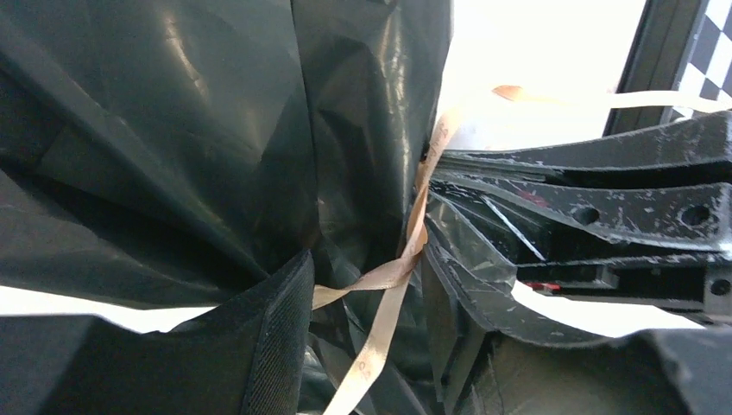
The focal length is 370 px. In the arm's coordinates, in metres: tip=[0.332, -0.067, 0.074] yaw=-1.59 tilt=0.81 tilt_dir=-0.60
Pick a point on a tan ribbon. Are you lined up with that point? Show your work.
Tan ribbon: pixel (388, 278)
Going straight down, the gripper lands at: (372, 255)
Error right in the picture ≈ -0.003 m
Error up in the picture ≈ -0.003 m
Picture right, in the arm's axes = (cos(yaw), sin(yaw)) = (cos(-1.59), sin(-1.59)) = (-0.019, -1.000)
Picture up, in the arm's axes = (-sin(yaw), cos(yaw)) = (1.000, -0.019)
Move = error right × picture right + error up × picture up = -0.003 × (-0.019, -1.000) + (-0.003) × (1.000, -0.019) = (-0.003, 0.003) m
New position = tip + move = (0.332, -0.067) + (-0.003, 0.003) = (0.329, -0.064) m
Length of the move = √((-0.003)² + 0.003²) = 0.004 m
Lined up (within 0.02 m)? 0.004 < 0.02, so yes
